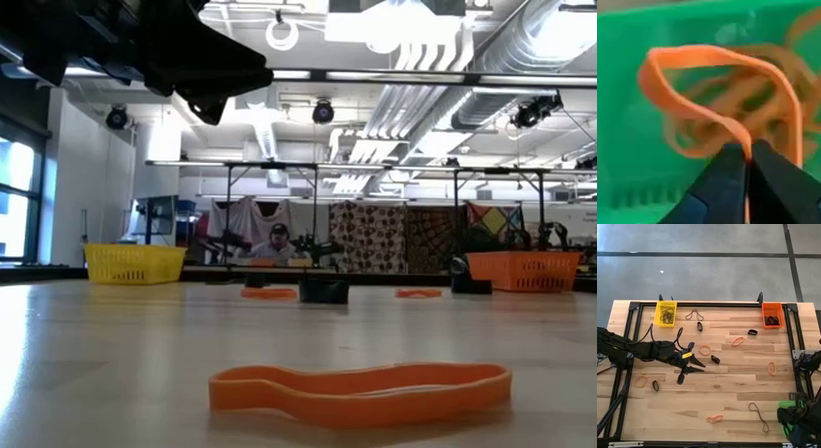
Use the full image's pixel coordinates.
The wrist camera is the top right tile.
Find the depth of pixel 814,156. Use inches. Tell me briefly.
The camera is separated from pixel 814,156 by 8.2 inches.
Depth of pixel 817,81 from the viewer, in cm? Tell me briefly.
From the viewpoint of this photo, pixel 817,81 is 18.3 centimeters away.
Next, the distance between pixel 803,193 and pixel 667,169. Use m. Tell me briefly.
Straight-line distance, pixel 803,193 to pixel 667,169: 0.140 meters.
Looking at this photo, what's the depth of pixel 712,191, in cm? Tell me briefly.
Looking through the camera, pixel 712,191 is about 7.5 centimeters away.
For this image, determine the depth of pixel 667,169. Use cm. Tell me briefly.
The estimated depth of pixel 667,169 from the camera is 20.8 centimeters.
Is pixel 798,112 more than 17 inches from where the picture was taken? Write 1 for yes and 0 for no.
0
